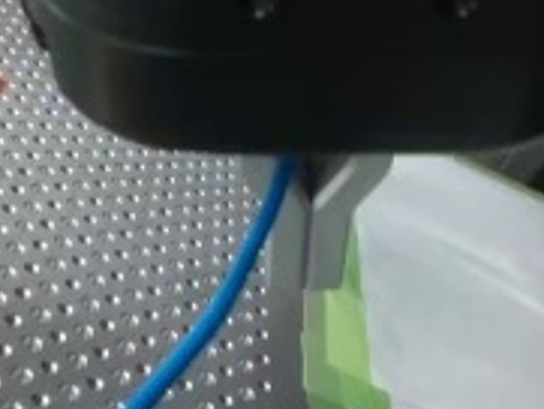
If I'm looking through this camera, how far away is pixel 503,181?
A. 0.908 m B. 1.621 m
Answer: A.
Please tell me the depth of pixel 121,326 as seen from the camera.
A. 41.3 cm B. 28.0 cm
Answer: A.
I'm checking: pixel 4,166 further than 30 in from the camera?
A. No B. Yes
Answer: A.
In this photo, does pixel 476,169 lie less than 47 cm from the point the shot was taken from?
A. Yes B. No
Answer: B.
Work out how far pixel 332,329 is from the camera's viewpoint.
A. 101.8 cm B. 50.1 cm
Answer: B.
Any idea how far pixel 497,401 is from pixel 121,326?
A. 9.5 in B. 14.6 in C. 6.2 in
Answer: A.
